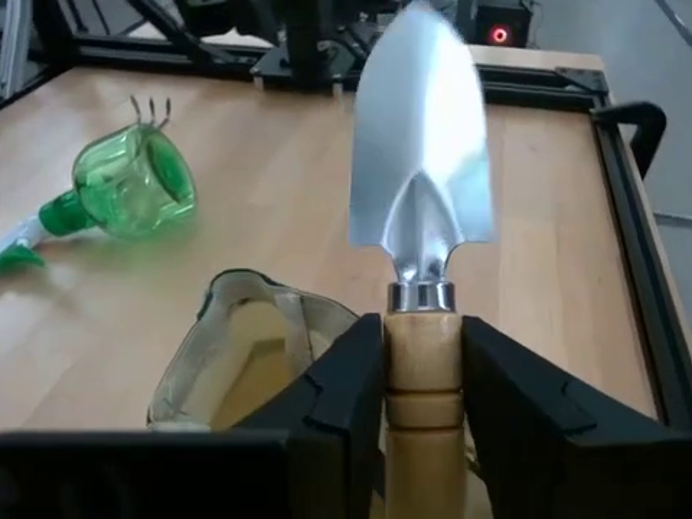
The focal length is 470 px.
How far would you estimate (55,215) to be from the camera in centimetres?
39.9

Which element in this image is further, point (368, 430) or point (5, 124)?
point (5, 124)

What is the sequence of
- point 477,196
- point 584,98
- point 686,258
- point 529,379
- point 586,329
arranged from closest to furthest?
point 529,379 < point 477,196 < point 586,329 < point 584,98 < point 686,258

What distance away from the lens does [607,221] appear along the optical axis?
40.8cm

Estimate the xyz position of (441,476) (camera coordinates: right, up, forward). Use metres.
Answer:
(0.019, -0.043, 0.092)

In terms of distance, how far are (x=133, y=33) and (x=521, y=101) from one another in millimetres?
605

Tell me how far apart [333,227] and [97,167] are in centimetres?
19.2

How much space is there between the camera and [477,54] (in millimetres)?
679

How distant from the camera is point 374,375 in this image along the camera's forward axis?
0.081 m

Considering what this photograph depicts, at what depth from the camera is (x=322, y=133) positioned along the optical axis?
0.537 m

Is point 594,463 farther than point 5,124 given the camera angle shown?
No

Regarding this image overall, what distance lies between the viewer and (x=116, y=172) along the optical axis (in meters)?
0.374

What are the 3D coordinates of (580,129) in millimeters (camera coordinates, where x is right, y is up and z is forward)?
(273, 152, 522)

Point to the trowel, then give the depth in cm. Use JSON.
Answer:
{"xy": [418, 188], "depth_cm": 10.7}

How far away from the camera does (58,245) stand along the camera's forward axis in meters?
0.421

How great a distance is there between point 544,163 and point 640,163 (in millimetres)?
134

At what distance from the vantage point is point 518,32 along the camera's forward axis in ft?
6.570

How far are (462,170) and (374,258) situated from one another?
280 millimetres
